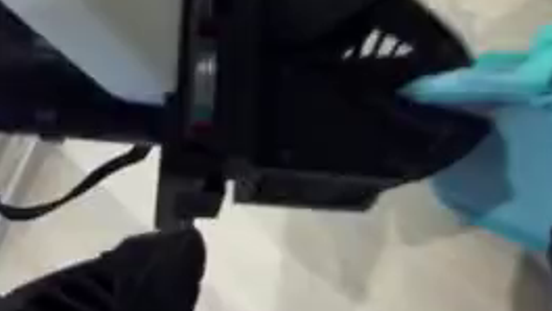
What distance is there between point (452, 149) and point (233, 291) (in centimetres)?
22.0

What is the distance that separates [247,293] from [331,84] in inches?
8.94

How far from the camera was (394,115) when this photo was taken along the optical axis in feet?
0.915

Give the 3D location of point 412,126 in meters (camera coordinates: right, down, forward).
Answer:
(0.051, -0.011, 0.280)

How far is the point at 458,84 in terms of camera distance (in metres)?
0.267

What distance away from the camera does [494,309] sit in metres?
0.348

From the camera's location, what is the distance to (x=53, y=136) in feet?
0.828

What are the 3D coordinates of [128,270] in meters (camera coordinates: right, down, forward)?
(-0.030, 0.024, 0.164)

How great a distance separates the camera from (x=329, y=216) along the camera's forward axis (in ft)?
1.398

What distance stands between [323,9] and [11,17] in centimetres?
9.9

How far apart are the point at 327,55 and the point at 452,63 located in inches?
2.01

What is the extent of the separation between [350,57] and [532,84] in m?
0.067

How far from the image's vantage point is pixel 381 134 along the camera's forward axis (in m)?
0.255

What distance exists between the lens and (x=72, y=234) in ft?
1.935

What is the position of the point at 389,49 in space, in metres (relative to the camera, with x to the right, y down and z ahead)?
(0.043, -0.040, 0.288)

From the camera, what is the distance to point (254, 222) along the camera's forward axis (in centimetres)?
46.5

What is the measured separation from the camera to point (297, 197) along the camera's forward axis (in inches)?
10.51
